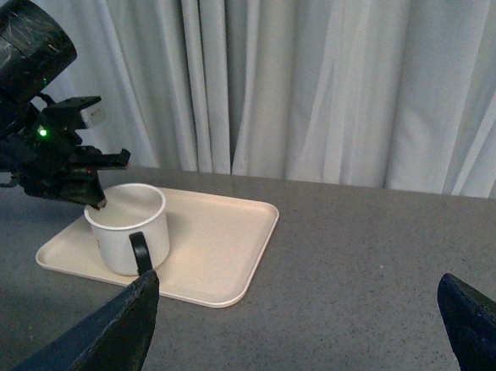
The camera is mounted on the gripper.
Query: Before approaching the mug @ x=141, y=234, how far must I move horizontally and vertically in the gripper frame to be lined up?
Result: It's 15.8 cm to the left and 15.3 cm down.
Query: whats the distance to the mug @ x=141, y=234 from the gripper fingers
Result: 32.9 cm away.
